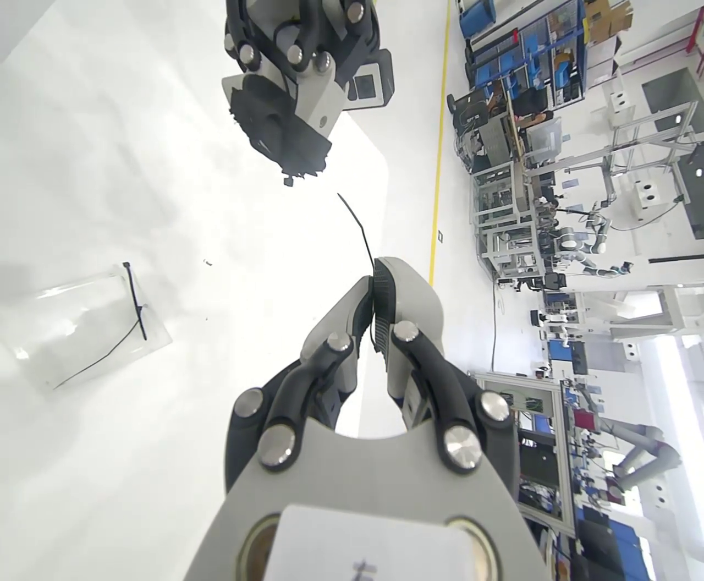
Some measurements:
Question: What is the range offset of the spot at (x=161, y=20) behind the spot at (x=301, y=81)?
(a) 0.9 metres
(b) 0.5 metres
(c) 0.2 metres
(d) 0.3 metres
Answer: (c) 0.2 metres

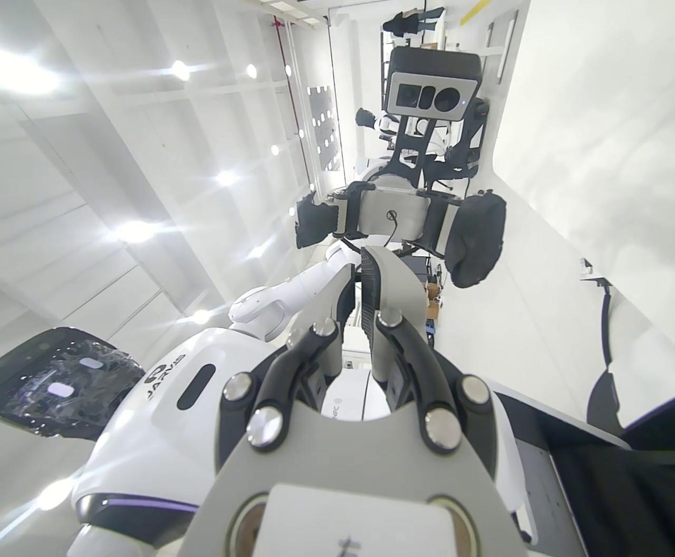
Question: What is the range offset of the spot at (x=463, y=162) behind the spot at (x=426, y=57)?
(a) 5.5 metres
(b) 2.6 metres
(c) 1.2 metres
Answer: (b) 2.6 metres

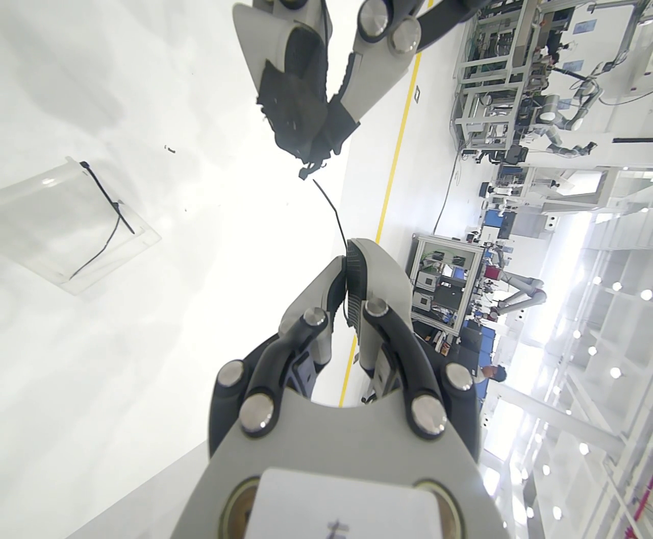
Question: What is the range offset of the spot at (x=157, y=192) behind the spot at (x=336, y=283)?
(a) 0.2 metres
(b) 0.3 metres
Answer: (a) 0.2 metres

